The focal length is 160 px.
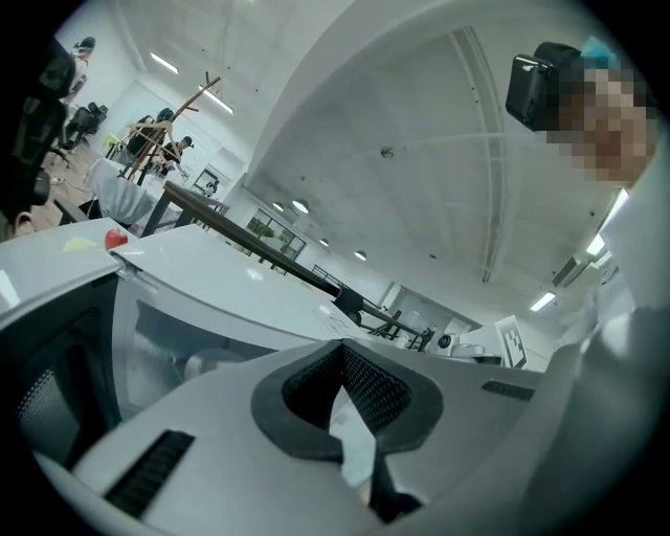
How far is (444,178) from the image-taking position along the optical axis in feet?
5.882

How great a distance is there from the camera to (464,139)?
3.899 ft

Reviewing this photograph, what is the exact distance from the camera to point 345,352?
97 mm

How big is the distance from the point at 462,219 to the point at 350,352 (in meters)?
3.002

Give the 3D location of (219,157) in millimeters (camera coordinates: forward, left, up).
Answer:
(3351, 3334, 3002)

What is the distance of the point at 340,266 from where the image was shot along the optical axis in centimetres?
490.9

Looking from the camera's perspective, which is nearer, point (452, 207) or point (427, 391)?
point (427, 391)

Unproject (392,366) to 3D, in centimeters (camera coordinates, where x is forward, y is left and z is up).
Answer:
(7.0, -2.8, -5.3)

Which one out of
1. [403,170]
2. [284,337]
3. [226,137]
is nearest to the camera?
[284,337]

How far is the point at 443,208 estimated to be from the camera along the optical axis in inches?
87.99

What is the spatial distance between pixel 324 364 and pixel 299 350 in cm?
1.7

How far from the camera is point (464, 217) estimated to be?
6.871 ft

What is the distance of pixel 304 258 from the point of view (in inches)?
194.80

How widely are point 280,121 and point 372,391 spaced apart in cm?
228.2

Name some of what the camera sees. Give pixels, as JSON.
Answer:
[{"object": "food", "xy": [79, 243]}]

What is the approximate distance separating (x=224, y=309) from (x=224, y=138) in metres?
5.462

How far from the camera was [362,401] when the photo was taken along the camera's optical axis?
8.0 cm
